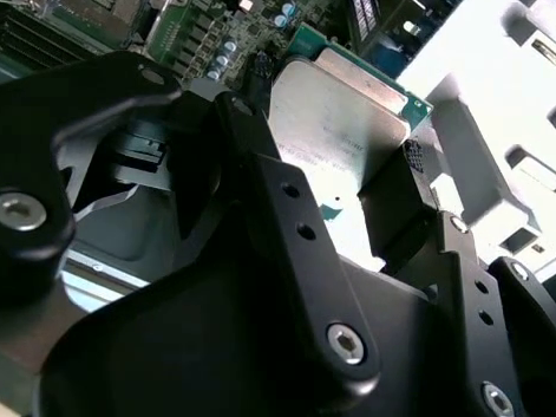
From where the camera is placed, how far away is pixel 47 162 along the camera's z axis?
75 millimetres

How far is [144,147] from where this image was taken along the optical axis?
108mm

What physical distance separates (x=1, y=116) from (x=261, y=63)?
0.083m

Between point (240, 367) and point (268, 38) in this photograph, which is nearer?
point (240, 367)

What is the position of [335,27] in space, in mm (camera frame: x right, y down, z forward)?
(41, -127, 333)

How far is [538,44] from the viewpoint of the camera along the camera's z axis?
0.334m

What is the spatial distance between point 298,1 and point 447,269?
0.888ft

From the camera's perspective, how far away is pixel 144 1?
1.081 ft

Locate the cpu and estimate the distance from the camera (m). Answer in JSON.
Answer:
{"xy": [335, 124], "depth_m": 0.147}

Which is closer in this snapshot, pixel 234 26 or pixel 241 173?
pixel 241 173

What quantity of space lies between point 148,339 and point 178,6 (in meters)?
0.315

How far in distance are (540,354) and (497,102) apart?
0.314m

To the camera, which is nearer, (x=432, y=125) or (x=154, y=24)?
(x=154, y=24)

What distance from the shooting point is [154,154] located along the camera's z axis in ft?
0.360

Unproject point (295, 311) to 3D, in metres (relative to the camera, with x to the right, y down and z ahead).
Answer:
(0.003, 0.015, 0.069)

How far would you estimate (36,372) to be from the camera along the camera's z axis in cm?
6.1

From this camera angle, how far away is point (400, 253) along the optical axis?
135 mm

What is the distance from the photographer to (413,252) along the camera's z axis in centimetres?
13.0
